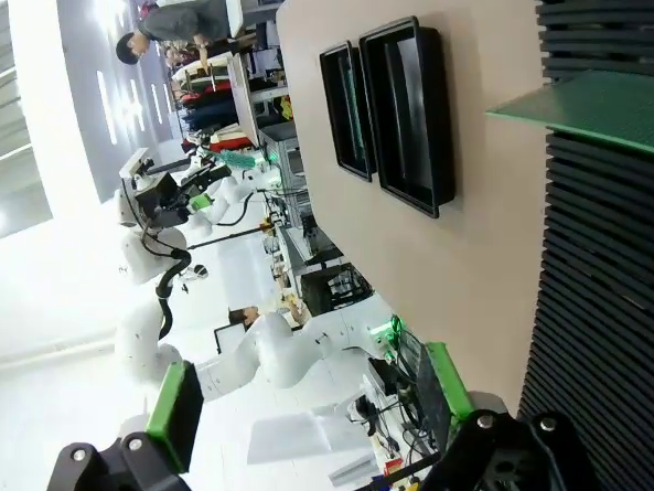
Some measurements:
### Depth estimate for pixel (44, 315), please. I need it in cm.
383.8cm

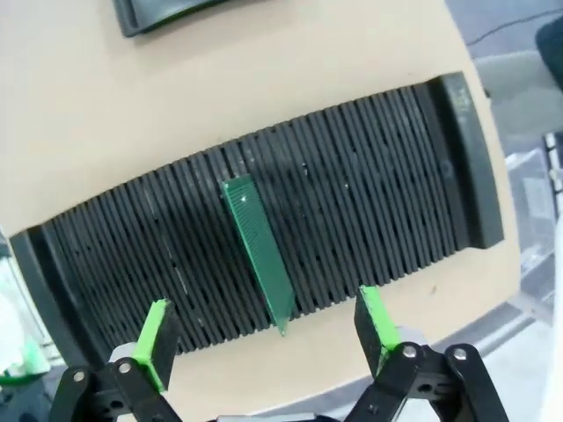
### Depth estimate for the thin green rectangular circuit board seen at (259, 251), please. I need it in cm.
23.1cm

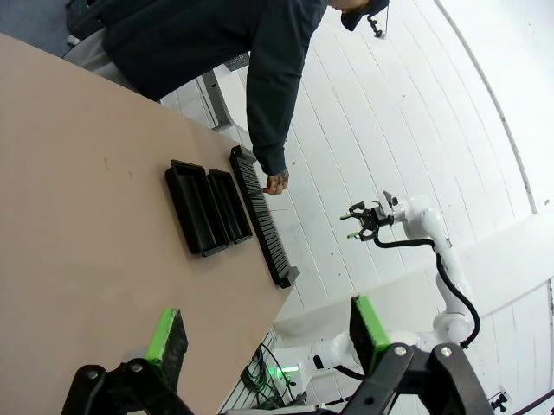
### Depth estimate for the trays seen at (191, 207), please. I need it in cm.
61.8cm

